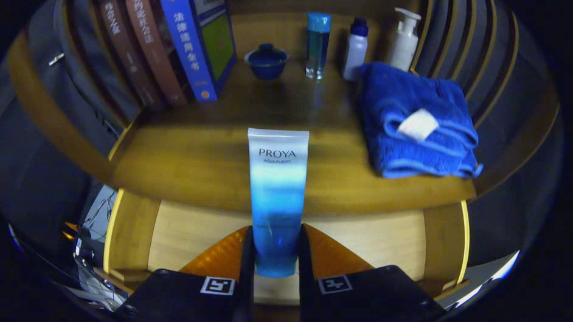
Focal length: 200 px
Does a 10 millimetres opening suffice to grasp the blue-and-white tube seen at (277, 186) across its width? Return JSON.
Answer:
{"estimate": false}
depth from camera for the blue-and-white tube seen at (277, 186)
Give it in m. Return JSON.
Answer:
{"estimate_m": 0.108}
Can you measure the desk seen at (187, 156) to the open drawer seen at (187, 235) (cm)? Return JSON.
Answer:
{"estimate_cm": 16.0}
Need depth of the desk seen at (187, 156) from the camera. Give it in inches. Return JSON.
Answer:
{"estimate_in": 9.3}
